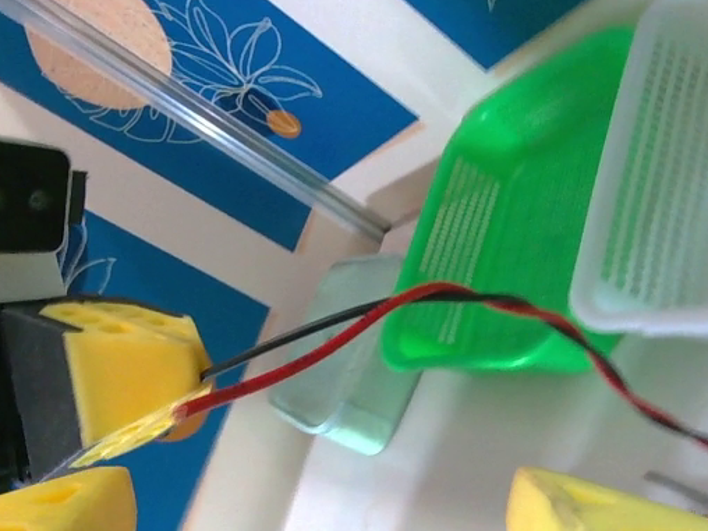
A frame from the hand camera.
teleop check: sideways distance from claw to the white basket @ [671, 250] (centimeters)? Tell me briefly. Answer: Best guess: 27.9 cm right.
How far forward until the jaws are level with the white basket @ [671, 250] (centimeters)? Answer in a sentence. Answer: I'd say 33.7 cm.
